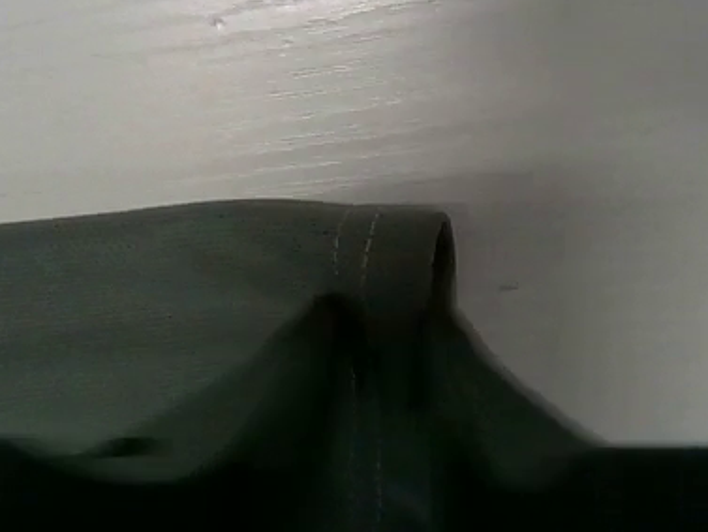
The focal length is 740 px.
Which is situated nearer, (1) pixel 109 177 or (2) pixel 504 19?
(2) pixel 504 19

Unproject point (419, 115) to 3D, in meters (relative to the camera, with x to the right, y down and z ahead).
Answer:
(0.012, -0.028, 0.136)

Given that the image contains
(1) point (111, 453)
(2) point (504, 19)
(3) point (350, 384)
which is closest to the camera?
(1) point (111, 453)

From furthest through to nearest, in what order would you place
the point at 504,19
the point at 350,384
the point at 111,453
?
1. the point at 350,384
2. the point at 504,19
3. the point at 111,453

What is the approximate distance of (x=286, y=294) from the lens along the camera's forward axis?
0.149m

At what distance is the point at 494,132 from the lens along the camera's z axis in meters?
0.134

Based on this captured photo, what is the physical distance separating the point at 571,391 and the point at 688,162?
53mm

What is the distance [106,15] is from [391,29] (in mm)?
54

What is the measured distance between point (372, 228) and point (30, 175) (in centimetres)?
7.1

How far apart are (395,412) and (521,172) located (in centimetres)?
5.4

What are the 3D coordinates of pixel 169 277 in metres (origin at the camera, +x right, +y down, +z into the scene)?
(-0.037, 0.002, 0.153)

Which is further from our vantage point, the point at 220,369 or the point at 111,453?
the point at 220,369

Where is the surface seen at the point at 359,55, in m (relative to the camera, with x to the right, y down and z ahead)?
(0.001, -0.039, 0.134)

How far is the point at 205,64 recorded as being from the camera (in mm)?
139

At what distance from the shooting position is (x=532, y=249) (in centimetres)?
14.1

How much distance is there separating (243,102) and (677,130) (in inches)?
3.18

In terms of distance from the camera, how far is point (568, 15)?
0.408 ft

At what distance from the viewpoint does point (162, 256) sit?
0.152m

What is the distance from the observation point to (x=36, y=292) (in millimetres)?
160

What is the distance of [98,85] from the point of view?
144mm

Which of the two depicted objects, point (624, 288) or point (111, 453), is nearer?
point (111, 453)

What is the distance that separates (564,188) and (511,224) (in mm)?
12

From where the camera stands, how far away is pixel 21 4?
141 mm
